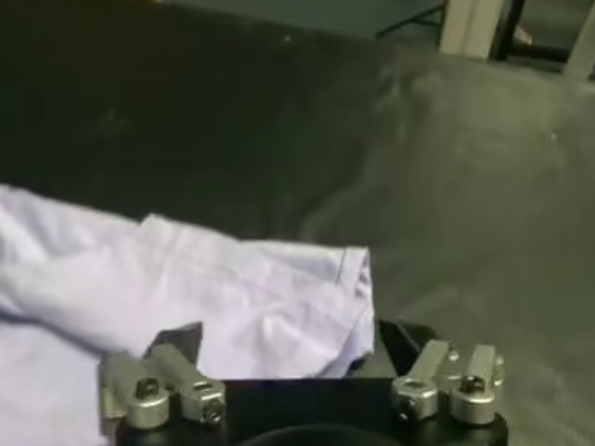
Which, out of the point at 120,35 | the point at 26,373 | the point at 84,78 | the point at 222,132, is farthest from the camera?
the point at 120,35

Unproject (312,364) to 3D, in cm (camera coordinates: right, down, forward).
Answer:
(0.7, 7.4, 26.0)

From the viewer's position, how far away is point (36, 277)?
272 millimetres

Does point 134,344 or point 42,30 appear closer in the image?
point 134,344

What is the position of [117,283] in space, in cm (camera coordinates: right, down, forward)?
(-10.4, 3.5, 27.9)

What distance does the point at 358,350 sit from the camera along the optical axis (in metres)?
0.27

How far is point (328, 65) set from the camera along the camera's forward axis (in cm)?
50.6

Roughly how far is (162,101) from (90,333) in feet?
0.83

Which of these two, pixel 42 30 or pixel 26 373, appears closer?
pixel 26 373

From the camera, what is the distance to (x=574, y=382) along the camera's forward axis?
272 mm

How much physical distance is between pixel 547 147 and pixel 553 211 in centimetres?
8.0

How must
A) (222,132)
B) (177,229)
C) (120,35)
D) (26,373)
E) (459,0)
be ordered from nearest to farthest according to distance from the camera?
(26,373) < (177,229) < (222,132) < (120,35) < (459,0)

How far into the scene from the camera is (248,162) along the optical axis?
0.39 m

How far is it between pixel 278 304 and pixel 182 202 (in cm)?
12.9

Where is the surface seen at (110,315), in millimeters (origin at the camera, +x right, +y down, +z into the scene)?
(-107, 52, 274)

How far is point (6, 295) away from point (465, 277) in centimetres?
27.4

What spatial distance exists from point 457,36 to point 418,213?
0.97 m

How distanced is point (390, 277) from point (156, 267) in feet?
0.48

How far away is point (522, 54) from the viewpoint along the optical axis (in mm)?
2170

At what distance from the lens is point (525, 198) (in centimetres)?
37.3

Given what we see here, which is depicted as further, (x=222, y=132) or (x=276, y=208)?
(x=222, y=132)

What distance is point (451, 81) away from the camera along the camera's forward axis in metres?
0.49

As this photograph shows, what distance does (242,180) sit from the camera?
377 millimetres
